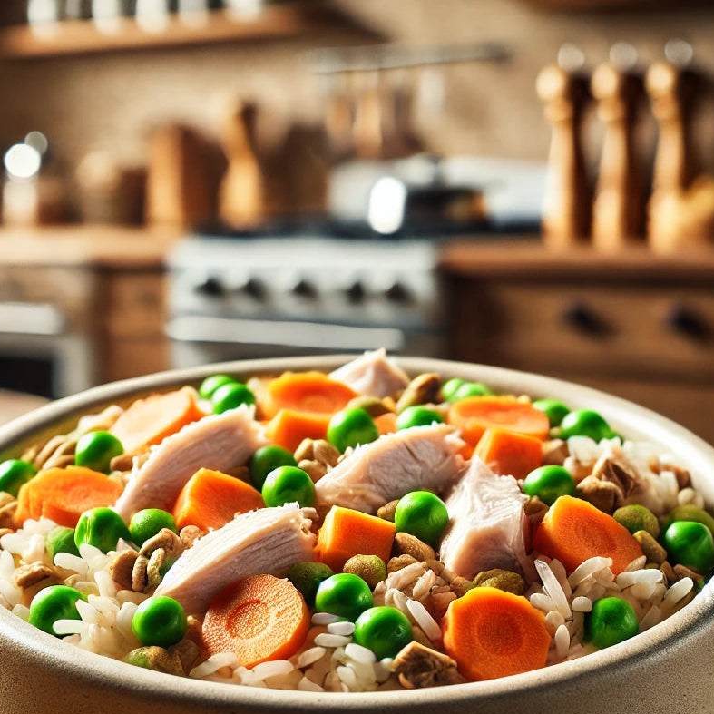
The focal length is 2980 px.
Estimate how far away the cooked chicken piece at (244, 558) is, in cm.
55.7
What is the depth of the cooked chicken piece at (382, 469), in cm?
58.7
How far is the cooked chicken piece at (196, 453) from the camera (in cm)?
59.0
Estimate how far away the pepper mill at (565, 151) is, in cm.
160.0
